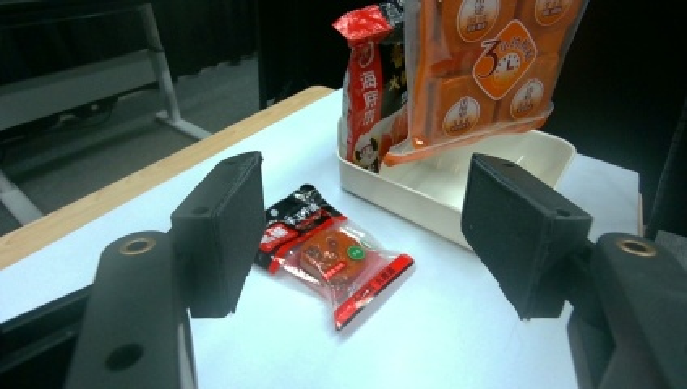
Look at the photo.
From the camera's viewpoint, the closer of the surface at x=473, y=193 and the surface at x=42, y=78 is the surface at x=473, y=193.
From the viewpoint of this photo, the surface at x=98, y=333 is five centimetres away.
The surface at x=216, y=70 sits two hundred fifty-two centimetres from the camera.
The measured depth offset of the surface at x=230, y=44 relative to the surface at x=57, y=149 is eighty-six centimetres.
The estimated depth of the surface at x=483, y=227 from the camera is nine centimetres.
